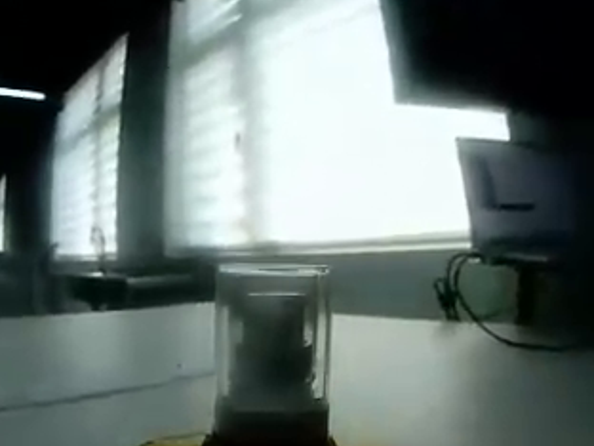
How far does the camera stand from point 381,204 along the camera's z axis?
54.95 inches

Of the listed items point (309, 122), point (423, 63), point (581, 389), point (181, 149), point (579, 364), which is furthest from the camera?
point (181, 149)

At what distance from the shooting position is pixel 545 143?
0.859 metres

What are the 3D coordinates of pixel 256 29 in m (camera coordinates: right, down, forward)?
(-0.179, -0.973, 1.869)

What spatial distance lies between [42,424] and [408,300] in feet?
3.831

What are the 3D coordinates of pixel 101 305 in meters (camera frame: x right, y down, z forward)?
(-0.930, 0.384, 1.753)

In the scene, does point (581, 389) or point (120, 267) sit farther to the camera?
point (120, 267)

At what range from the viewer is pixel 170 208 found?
2212 millimetres

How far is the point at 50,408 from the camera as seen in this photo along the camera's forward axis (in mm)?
274

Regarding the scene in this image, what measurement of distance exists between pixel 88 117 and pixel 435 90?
10.382ft

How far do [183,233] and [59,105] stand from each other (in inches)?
106.79

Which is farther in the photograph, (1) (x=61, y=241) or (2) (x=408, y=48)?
(1) (x=61, y=241)

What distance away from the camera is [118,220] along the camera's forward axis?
2537mm

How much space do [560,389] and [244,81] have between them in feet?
6.127

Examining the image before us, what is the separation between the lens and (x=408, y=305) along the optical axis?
126.0cm

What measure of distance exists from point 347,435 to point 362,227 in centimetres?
120.9

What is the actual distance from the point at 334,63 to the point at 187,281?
1.155 metres

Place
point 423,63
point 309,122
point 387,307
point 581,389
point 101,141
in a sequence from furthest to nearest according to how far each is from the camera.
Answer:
point 101,141, point 309,122, point 387,307, point 423,63, point 581,389

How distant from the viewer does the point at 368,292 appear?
53.52 inches

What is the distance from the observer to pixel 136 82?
256.6cm

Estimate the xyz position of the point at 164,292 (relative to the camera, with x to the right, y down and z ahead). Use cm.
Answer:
(-56.5, 29.3, 165.8)

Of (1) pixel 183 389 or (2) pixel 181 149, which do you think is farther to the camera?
(2) pixel 181 149

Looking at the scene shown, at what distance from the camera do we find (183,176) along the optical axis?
214.0 centimetres
